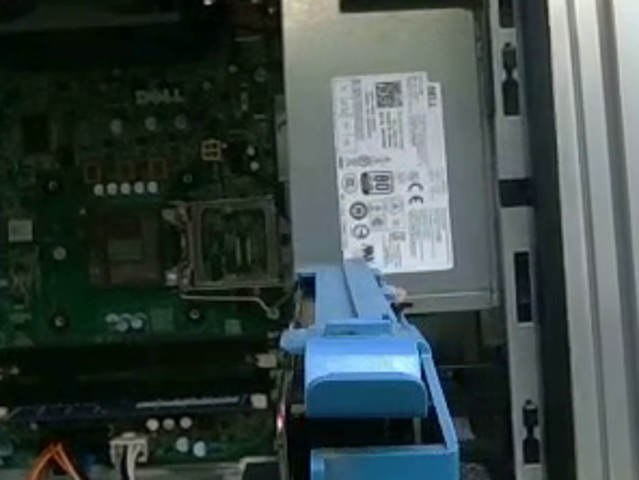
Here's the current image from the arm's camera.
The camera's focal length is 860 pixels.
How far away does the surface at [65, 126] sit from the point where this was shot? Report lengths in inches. Somewhere near 18.4 in.
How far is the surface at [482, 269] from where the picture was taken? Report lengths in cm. Approximately 33.5 cm.
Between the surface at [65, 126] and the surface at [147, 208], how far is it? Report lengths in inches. The distance is about 2.5 in.
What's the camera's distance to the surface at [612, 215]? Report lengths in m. It's 0.499 m away.
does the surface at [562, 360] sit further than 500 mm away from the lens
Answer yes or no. No
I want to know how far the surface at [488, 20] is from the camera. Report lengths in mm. Roughly 324 mm from the viewpoint.
